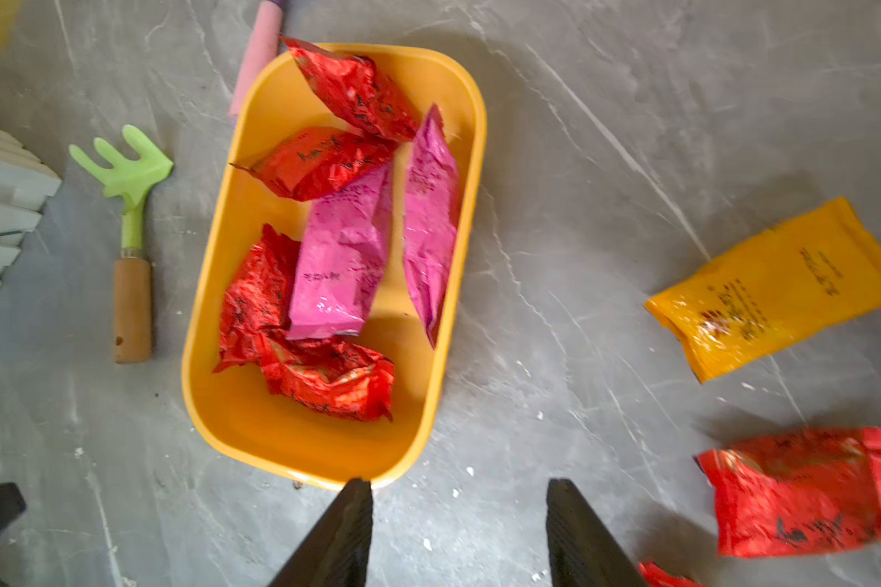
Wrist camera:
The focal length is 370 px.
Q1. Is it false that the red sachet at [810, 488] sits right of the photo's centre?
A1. No

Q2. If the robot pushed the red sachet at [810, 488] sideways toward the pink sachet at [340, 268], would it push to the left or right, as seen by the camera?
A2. Left

